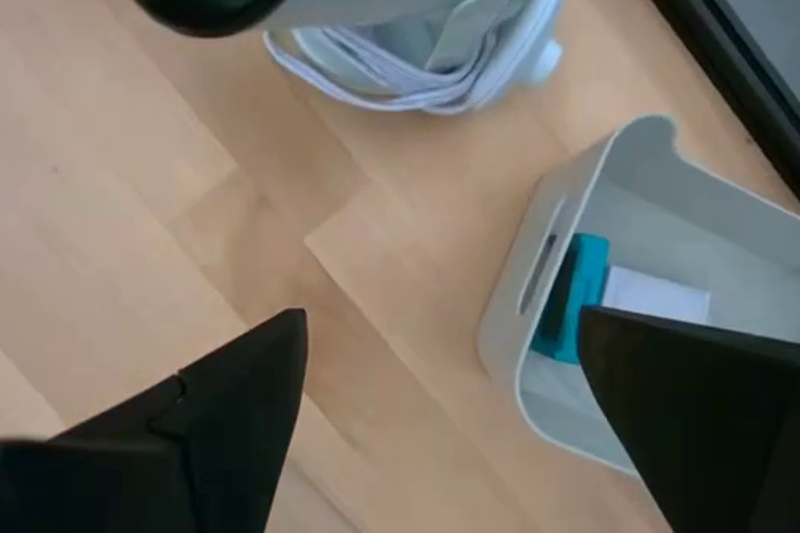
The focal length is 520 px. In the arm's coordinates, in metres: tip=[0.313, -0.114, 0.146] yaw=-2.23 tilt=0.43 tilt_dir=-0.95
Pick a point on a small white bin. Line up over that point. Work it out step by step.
Small white bin: at (754, 262)
Where the gripper would land: (381, 294)
Gap right in the image ≈ 0.220 m
Gap up in the image ≈ 0.017 m
Image right, in the arm's axes = (cos(yaw), sin(yaw)) = (cos(-2.23), sin(-2.23)) = (-0.612, -0.790)
Image up, in the arm's axes = (-sin(yaw), cos(yaw)) = (0.790, -0.612)
Move = gap right × image right + gap up × image up = 0.220 × (-0.612, -0.790) + 0.017 × (0.790, -0.612) = (-0.121, -0.184) m
Goal = tip + move = (0.313, -0.114) + (-0.121, -0.184) = (0.192, -0.298) m
Distance to move = √((-0.121)² + (-0.184)²) = 0.220 m
Lined up to begin with (within 0.02 m)? 0.220 ≥ 0.02, so no
